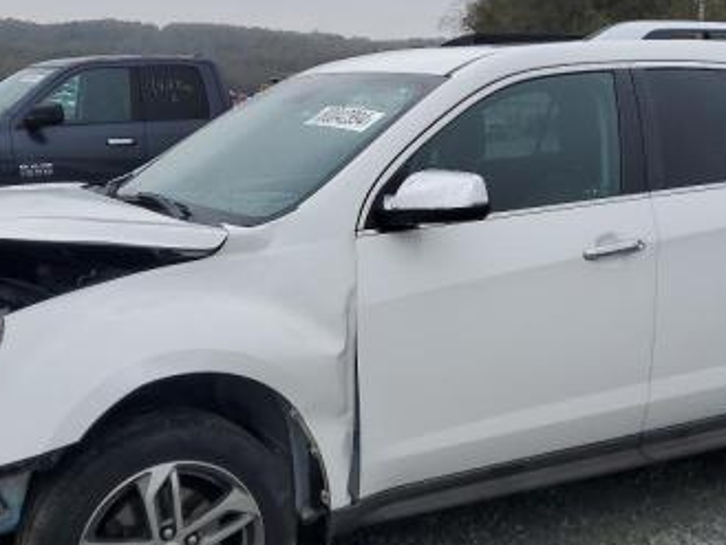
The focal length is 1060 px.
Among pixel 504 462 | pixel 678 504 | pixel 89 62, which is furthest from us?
pixel 89 62

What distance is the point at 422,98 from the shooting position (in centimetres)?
342

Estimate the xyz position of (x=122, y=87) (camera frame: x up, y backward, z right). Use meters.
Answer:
(1.66, -9.73, -2.16)

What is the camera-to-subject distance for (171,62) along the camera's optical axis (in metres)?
10.1

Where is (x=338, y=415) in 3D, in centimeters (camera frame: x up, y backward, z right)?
(-42, -313, -7)

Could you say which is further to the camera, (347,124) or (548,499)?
(548,499)

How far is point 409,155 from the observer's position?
3.31 metres

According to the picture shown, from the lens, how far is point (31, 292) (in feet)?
9.98

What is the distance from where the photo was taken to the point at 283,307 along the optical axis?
307cm

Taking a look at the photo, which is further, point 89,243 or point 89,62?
point 89,62

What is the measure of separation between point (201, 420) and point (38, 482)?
18.0 inches

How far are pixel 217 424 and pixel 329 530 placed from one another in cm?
53

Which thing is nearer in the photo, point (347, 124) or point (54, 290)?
point (54, 290)

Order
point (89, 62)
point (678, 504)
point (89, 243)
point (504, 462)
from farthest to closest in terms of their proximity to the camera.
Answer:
point (89, 62), point (678, 504), point (504, 462), point (89, 243)

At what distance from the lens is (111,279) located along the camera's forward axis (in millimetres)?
2958

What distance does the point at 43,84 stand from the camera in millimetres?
9320

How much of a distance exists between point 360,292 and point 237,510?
2.38ft

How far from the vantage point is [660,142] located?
3.76 m

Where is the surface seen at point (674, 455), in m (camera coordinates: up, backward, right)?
(-0.67, -3.81, 1.13)

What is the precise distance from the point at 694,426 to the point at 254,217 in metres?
1.81

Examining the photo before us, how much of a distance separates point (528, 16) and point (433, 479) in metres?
48.8

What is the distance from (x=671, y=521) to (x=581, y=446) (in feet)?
2.33

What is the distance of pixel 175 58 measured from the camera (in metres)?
10.1
